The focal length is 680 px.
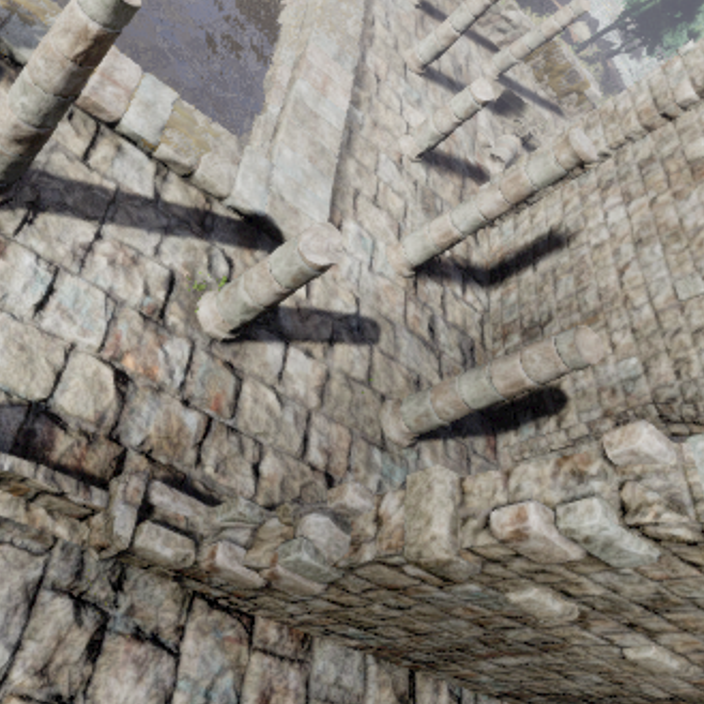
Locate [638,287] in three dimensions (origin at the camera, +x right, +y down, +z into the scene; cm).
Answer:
(489, -122, 1250)

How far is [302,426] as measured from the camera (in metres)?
9.73

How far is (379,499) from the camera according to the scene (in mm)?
6744

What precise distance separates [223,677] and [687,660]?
15.1ft

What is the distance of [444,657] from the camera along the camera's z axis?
29.0 feet

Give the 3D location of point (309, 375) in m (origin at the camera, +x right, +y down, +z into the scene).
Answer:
(-0.67, 0.29, 10.18)

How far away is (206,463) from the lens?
8.38 m

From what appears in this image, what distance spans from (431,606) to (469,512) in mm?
1657

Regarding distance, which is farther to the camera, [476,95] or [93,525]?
[476,95]

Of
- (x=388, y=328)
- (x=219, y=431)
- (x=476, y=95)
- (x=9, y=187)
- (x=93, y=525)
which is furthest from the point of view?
(x=476, y=95)

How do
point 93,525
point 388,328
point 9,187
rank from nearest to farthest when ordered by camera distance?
point 93,525
point 9,187
point 388,328

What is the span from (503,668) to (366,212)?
25.0ft

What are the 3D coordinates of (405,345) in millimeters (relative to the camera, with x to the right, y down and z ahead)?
(868, -190, 12225)

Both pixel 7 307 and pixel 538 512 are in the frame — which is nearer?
pixel 538 512

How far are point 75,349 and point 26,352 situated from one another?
576 mm

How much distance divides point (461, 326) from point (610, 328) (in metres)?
2.69

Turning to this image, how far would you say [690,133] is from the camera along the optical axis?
1302cm

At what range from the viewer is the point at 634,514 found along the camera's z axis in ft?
17.7

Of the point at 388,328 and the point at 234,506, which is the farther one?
the point at 388,328

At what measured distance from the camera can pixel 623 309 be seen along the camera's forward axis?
12.5 meters

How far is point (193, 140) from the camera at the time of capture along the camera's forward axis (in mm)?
9719

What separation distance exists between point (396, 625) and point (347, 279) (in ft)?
18.4

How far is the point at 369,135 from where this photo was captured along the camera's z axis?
46.4 feet
